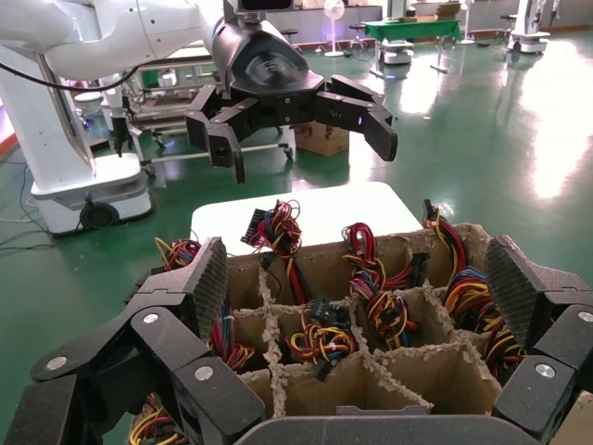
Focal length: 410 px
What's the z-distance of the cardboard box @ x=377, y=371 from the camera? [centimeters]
36.4
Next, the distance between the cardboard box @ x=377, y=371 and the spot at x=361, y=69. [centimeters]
556.8
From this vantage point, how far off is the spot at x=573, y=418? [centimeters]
29.6
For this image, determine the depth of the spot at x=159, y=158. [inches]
119.8
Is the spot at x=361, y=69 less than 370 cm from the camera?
no
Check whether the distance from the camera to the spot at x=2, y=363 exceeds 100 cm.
yes
